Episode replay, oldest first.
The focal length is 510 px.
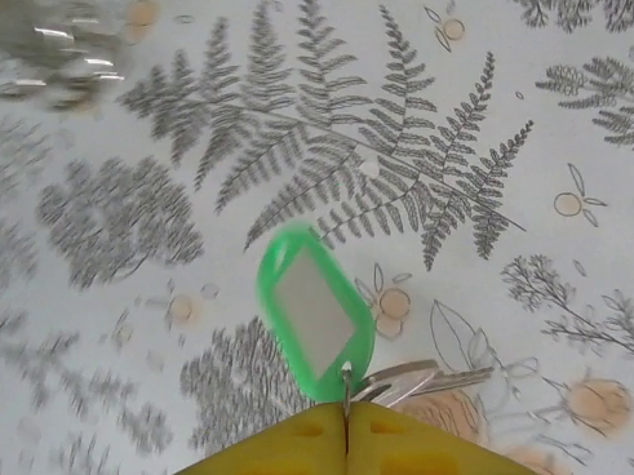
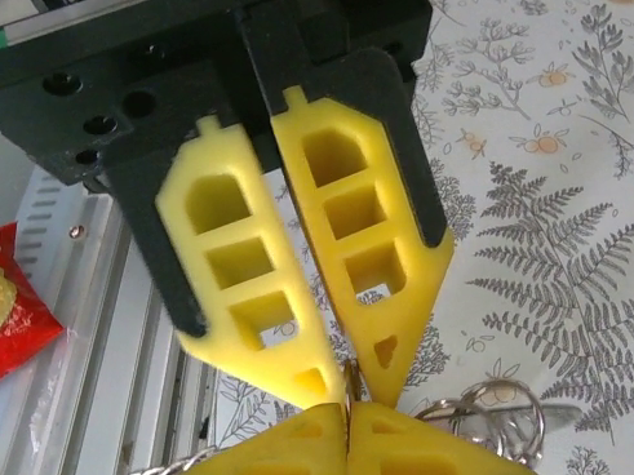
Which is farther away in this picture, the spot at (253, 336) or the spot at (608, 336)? The spot at (608, 336).
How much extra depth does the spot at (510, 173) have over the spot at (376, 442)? ~224 millimeters.
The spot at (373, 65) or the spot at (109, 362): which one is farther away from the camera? The spot at (109, 362).
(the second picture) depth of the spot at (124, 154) ~94 millimeters.
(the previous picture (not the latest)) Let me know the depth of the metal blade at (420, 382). ~171 millimeters.
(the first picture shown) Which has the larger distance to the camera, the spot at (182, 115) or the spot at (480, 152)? The spot at (182, 115).
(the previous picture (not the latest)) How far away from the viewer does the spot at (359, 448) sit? ~72 millimeters.
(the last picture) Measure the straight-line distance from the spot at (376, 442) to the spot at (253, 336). ~37 millimeters.
